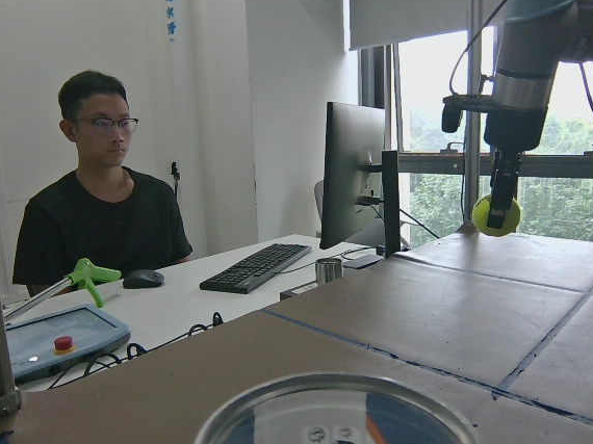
### The seated person located at <99, 218> is how far from the camera, in cm? Number only.
143.2

### Is the separation between the keyboard located at <255, 266> and the camera under 300 centimetres? (yes/no)
yes

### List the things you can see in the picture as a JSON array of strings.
["person", "glasses", "monitor", "keyboard", "mouse", "robot arm", "yellow-green ball", "control device with a red button", "green-handled tool", "metal cup", "cables", "window"]

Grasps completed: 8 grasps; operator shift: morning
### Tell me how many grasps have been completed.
8 grasps

### What distance separates the point located at <352, 172> from the camera, in cm? Number only.
116.0

### Ranking point <257, 301> and point <192, 92> by distance from the camera, which comes out farther?
point <192, 92>

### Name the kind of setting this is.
An office or lab workspace

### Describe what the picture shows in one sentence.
A man in glasses and a black T-shirt sits at a desk facing a monitor, while a robot arm holds a yellow-green ball over a brown-covered table nearby.

